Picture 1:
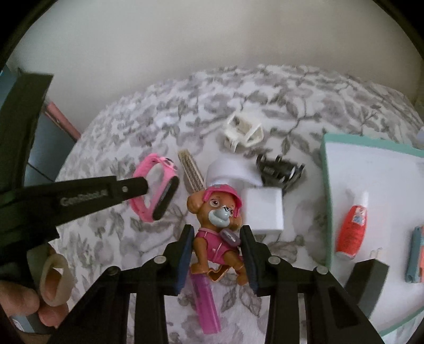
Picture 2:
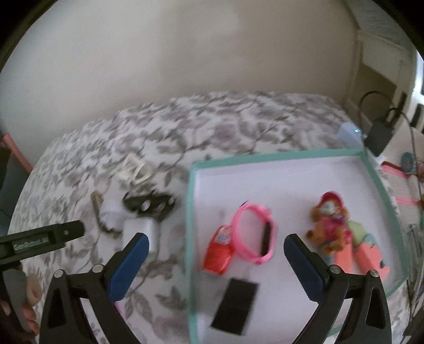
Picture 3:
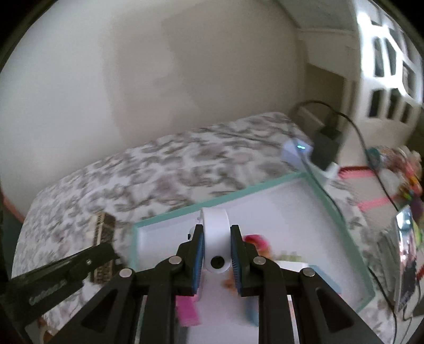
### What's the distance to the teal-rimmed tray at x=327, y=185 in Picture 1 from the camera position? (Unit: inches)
approximately 5.4 inches

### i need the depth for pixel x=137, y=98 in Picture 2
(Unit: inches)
approximately 17.5 inches

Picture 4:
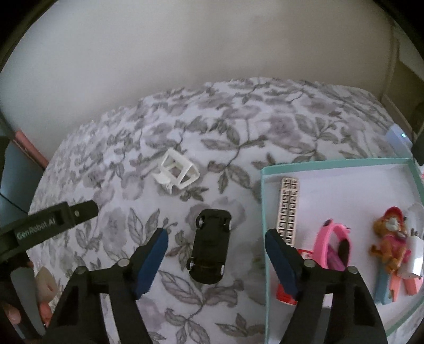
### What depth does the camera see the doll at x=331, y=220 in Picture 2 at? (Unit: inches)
approximately 5.2 inches

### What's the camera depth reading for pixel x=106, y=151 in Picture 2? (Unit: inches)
approximately 12.3 inches

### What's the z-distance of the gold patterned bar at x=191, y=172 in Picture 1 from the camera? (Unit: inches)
approximately 7.8 inches

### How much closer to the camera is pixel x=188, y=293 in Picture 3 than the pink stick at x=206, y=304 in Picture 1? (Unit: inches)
2.6 inches

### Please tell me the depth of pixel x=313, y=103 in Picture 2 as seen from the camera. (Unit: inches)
approximately 13.0 inches

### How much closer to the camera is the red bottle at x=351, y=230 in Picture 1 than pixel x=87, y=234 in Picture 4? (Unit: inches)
4.0 inches

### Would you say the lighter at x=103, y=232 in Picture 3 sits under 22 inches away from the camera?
yes

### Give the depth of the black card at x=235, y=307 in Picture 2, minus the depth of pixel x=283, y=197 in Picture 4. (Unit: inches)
-2.1 inches

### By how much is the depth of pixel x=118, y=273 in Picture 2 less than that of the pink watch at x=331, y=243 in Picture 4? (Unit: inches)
2.8 inches

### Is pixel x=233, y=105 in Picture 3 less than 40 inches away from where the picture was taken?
yes

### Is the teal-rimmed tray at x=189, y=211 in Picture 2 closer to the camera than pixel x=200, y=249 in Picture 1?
no

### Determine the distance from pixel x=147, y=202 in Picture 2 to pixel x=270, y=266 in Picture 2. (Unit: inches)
approximately 5.8 inches

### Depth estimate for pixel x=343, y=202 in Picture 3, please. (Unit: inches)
approximately 8.4 inches

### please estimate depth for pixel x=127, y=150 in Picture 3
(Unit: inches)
approximately 17.5 inches

